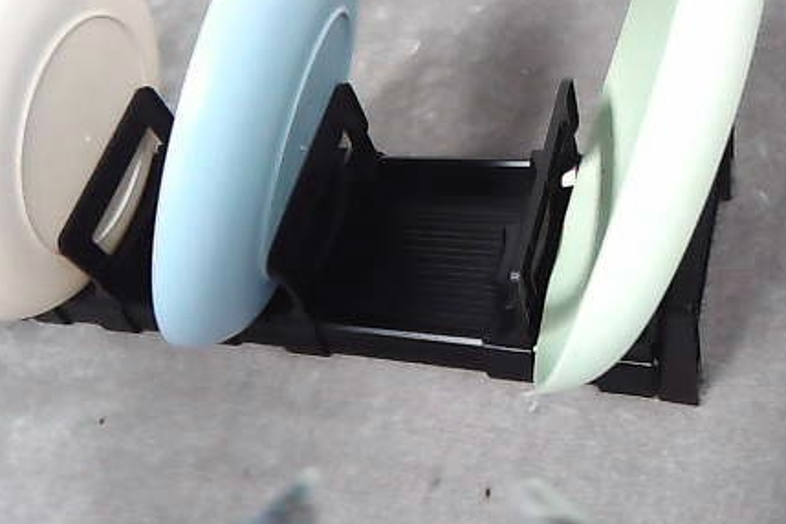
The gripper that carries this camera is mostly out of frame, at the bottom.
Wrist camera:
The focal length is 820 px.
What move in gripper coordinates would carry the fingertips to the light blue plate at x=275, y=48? left by 47 mm, up by 63 mm, forward by 182 mm
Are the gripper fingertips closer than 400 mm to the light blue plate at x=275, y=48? yes
